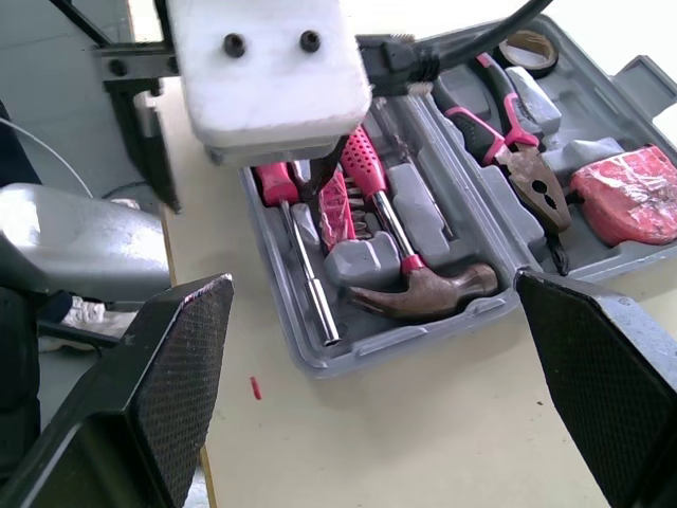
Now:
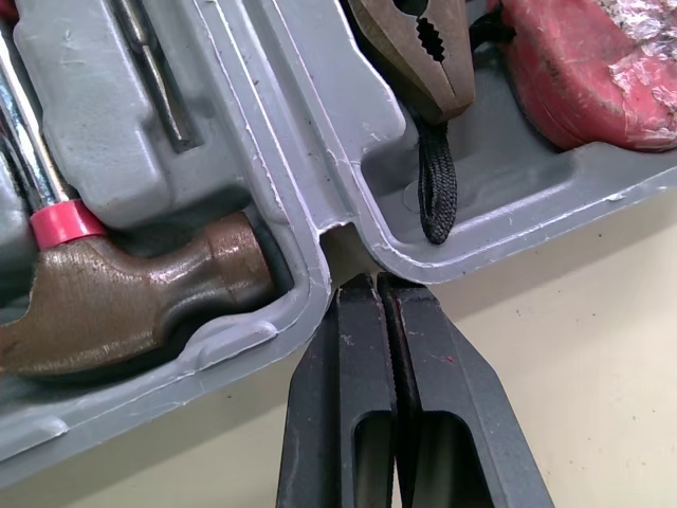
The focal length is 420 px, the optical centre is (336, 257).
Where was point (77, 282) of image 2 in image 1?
[426, 281]
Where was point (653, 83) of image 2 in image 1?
[649, 217]
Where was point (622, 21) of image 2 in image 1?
[629, 195]
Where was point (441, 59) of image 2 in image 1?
[555, 208]
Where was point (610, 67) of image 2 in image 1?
[628, 211]
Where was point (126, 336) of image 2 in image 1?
[445, 301]
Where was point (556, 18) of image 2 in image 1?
[601, 194]
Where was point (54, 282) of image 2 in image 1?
[417, 280]
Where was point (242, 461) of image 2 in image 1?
[482, 371]
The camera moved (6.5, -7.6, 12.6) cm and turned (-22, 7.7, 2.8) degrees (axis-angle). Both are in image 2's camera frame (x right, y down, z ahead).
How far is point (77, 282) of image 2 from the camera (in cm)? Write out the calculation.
In image 1: (426, 281)
Lens distortion: small
Without the rotation = (426, 281) rotated by (22, -7.7, -2.8) degrees = (368, 112)
Shift in x = 368 - 77 = 291 px
Pixels from centre = 368 - 336 = 32 px
Depth = (focal length · move right - pixels from centre · move ahead) / shift = (420 · 6.5 - 32 · 12.6) / 291 = (2730 - 403.2) / 291 = 2326.8 / 291 = 8.0 cm
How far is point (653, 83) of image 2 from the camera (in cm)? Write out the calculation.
In image 1: (649, 217)
Lens distortion: small
Without the rotation = (649, 217) rotated by (22, -7.7, -2.8) degrees = (593, 36)
Shift in x = 593 - 653 = -60 px
Pixels from centre = 593 - 336 = 257 px
Depth = (focal length · move right - pixels from centre · move ahead) / shift = (420 · 6.5 - 257 · 12.6) / (-60) = (2730 - 3238.2) / (-60) = -508.2 / (-60) = 8.5 cm
